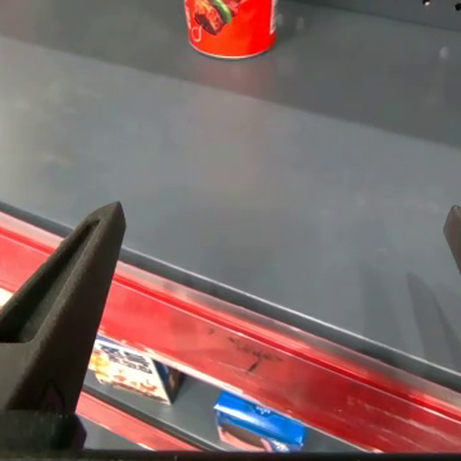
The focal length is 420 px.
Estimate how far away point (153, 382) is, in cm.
53.6
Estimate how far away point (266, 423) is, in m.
0.46
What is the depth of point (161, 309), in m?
0.22
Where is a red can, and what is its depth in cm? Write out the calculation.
Position in the image: (232, 26)
Edge pixels: (187, 29), (274, 29)
Size in the image = 274 − 187 = 87 px
True size ≈ 7.1 cm
Depth = focal length × true size / size in the image = 420 × 7.1 / 87 = 34.3 cm
